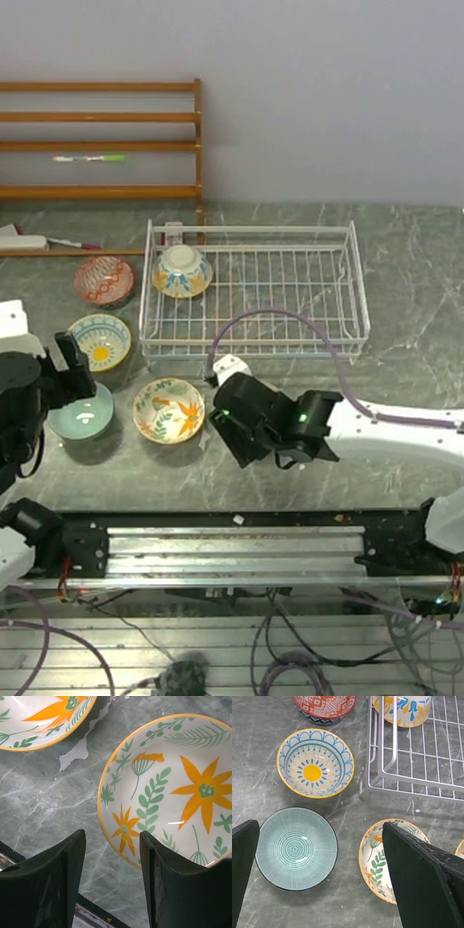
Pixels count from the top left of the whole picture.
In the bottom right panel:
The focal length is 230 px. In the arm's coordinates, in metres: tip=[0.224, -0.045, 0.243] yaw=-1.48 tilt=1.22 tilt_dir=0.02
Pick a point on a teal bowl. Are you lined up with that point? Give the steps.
Teal bowl: at (296, 847)
Where the gripper would land if lowered vertically: (297, 857)
Error right in the picture ~ -0.002 m
Error up in the picture ~ 0.015 m
Picture right, in the arm's axes = (cos(yaw), sin(yaw)) = (cos(-1.48), sin(-1.48)) = (0.091, -0.996)
Picture up, in the arm's axes = (-sin(yaw), cos(yaw)) = (0.996, 0.091)
Move = error right * picture right + error up * picture up = -0.002 * (0.091, -0.996) + 0.015 * (0.996, 0.091) = (0.015, 0.003) m
Target = tip + move = (0.224, -0.045) + (0.015, 0.003) = (0.239, -0.042) m
Length of the move = sqrt(0.015**2 + 0.003**2) = 0.015 m
Lined up (within 0.02 m)? 0.015 < 0.02, so yes
